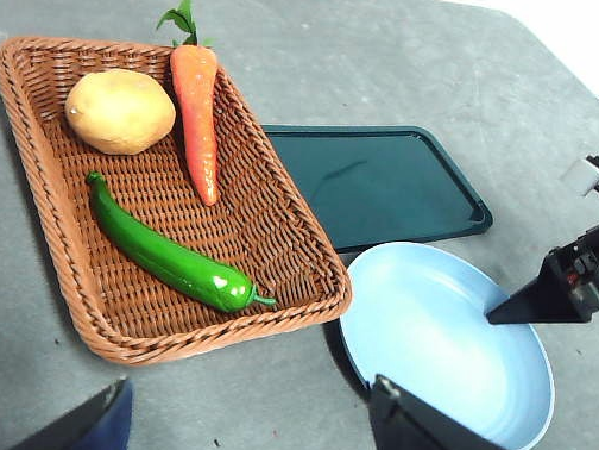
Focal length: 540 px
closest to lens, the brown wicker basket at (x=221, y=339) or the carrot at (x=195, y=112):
brown wicker basket
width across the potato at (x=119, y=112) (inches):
3.3
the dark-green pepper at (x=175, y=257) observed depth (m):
0.371
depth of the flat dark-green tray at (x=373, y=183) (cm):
56.5
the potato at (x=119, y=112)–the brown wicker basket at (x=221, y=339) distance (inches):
7.7
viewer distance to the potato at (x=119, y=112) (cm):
40.1
